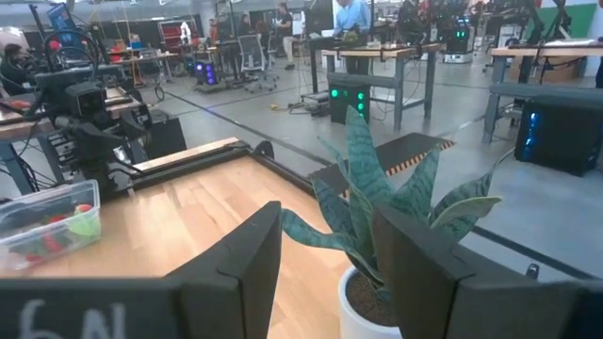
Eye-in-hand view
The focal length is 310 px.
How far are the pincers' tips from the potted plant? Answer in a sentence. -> Distance is 21.7 cm.
